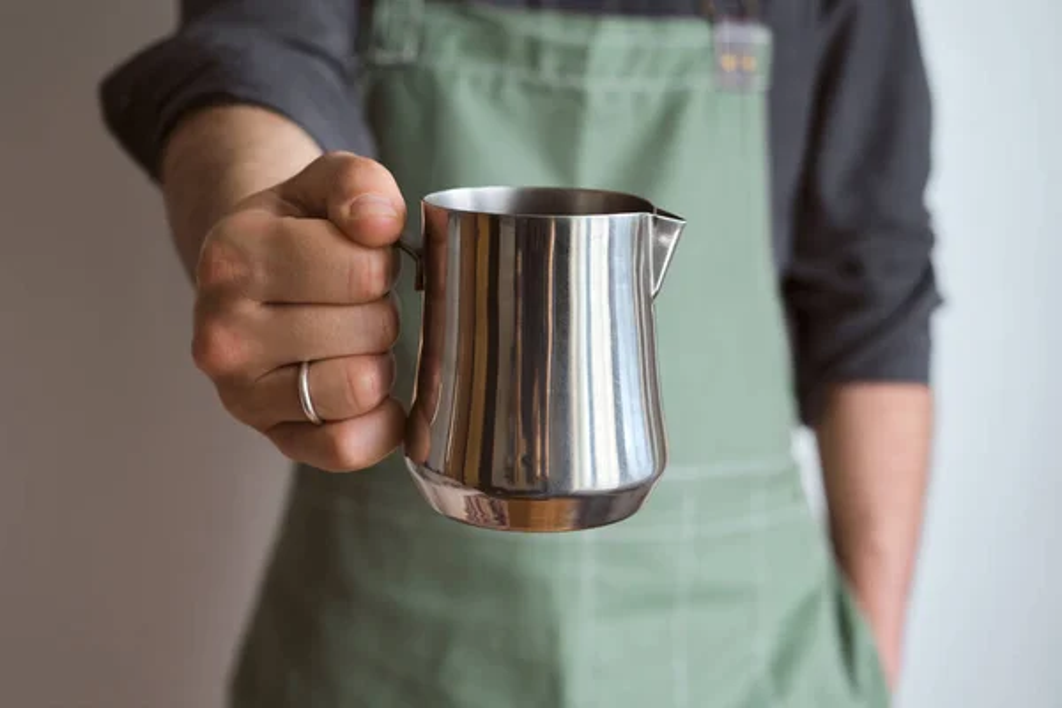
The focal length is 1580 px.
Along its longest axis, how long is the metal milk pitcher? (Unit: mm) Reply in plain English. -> That's around 110 millimetres.
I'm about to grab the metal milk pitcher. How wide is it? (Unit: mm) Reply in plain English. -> I'd estimate 76 millimetres.
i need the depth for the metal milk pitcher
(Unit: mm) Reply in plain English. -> The metal milk pitcher sits about 504 millimetres away.
